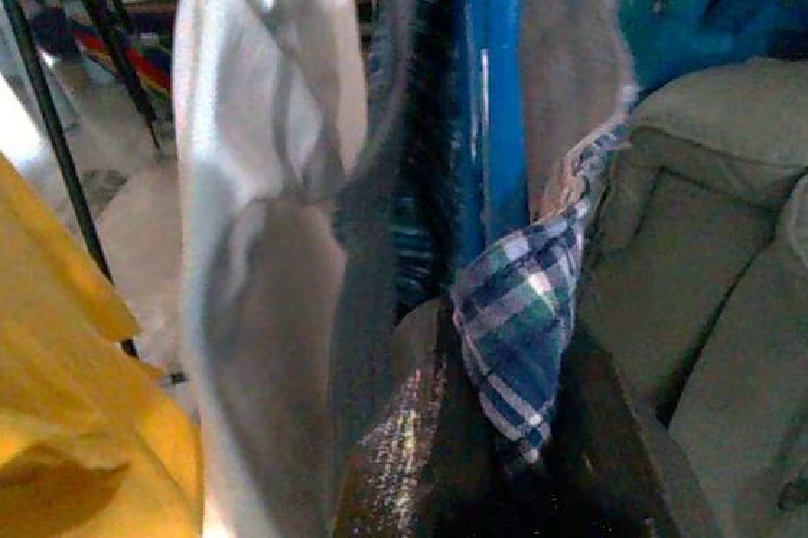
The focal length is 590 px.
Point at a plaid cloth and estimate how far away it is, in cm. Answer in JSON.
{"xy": [512, 296], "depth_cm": 6.6}
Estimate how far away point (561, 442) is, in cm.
6.9
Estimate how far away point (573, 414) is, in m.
0.067
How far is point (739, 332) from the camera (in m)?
0.596
